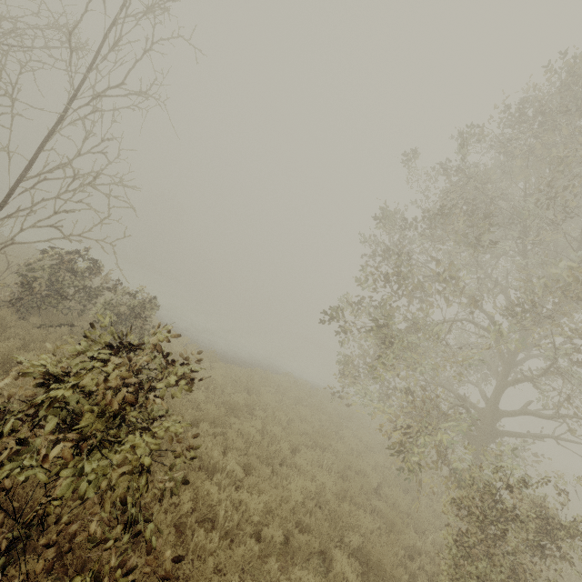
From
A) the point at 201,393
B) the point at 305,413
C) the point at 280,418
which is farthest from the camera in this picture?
the point at 305,413

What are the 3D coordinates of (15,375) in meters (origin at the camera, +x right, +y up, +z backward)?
(-3.00, -0.92, -3.17)

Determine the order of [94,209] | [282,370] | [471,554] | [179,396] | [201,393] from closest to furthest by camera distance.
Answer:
[179,396], [471,554], [94,209], [201,393], [282,370]

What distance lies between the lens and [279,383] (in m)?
15.6

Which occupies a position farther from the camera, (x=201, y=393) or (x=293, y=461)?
(x=201, y=393)

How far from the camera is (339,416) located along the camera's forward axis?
1490 centimetres

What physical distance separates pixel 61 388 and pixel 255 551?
13.2 feet

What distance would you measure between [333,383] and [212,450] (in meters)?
21.3

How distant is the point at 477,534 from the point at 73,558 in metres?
6.07

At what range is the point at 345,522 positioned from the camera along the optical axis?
19.7 ft

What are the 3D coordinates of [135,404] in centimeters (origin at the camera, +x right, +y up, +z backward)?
(-158, -115, -294)

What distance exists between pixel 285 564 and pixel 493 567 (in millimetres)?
3447

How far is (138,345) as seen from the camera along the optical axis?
3.54 m

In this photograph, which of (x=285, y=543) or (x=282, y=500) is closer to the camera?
(x=285, y=543)

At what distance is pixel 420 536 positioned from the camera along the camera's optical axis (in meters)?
7.24

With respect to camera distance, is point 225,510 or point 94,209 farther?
point 94,209

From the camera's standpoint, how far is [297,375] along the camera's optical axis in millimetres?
21891

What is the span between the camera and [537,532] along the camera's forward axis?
4824 millimetres

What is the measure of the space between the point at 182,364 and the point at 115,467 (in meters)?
1.49

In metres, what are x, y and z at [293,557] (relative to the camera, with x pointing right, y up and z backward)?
(0.04, -4.69, -5.11)

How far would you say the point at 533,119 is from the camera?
7.90 meters

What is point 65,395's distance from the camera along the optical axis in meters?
2.70
